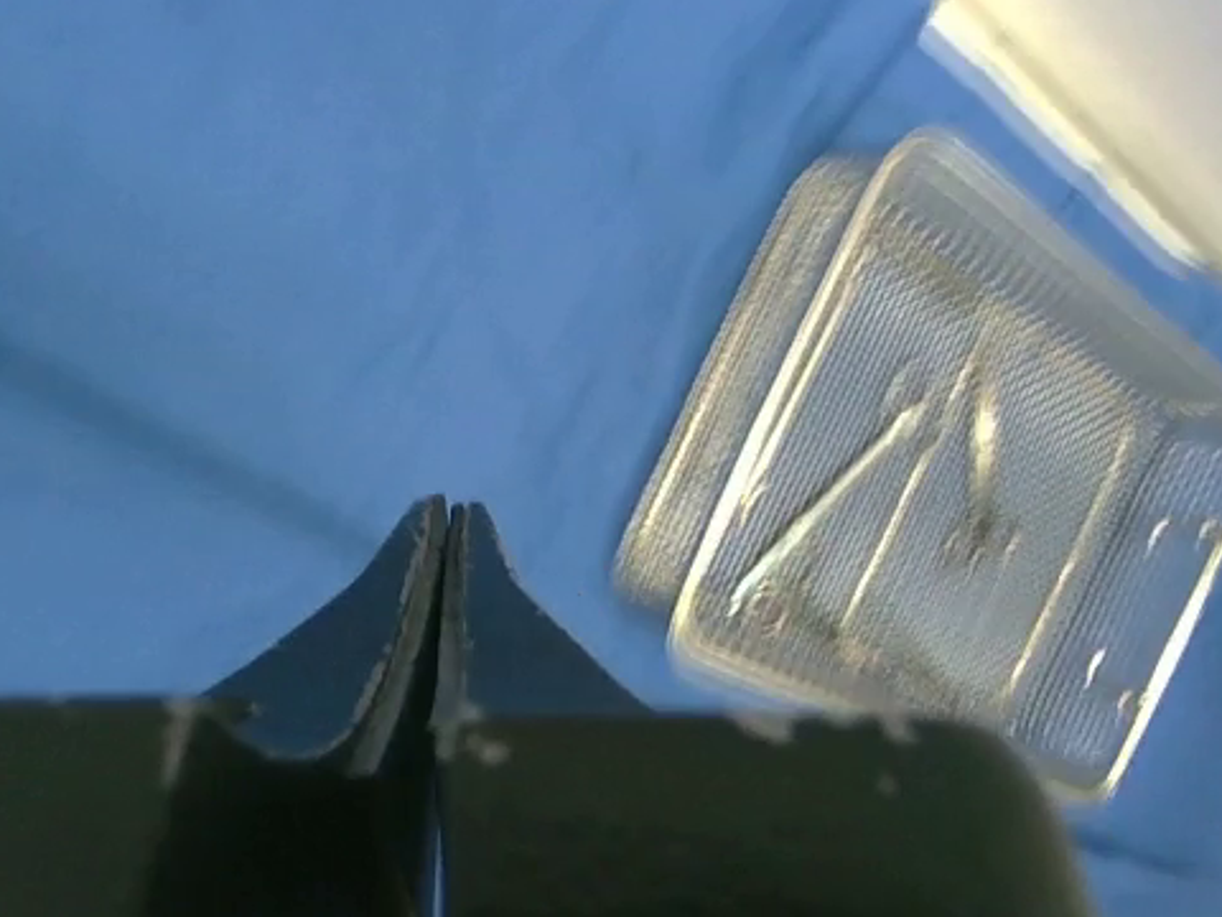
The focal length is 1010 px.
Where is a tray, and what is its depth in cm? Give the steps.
Pixel: (739, 396)
Edges: (634, 598), (837, 158)
Apparent size = sqrt((837 - 634)**2 + (598 - 158)**2) = 485 px
True size ~ 22.5 cm
Distance from the camera = focal length * true size / apparent size = 1010 * 22.5 / 485 = 46.9 cm
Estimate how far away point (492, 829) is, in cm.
3.1
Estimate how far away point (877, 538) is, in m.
0.544
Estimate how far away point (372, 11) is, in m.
0.383
